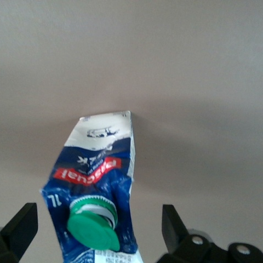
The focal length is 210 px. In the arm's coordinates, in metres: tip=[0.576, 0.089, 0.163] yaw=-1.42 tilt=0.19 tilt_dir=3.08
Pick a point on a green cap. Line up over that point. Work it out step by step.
Green cap: pixel (94, 224)
Where the gripper would land: (101, 209)
Offset right in the image ~ -0.001 m
Offset up in the image ~ 0.014 m (as if seen from straight overhead; perspective puts the point's pixel below the landing spot)
Image right, in the arm's axes = (cos(yaw), sin(yaw)) = (cos(-1.42), sin(-1.42)) = (0.150, -0.989)
Image up, in the arm's axes = (-sin(yaw), cos(yaw)) = (0.989, 0.150)
Move = offset right * image right + offset up * image up = -0.001 * (0.150, -0.989) + 0.014 * (0.989, 0.150) = (0.014, 0.003) m
Goal = tip + move = (0.576, 0.089) + (0.014, 0.003) = (0.590, 0.092) m
Length of the move = sqrt(0.014**2 + 0.003**2) = 0.014 m
Lined up already (within 0.02 m)? 0.014 < 0.02, so yes
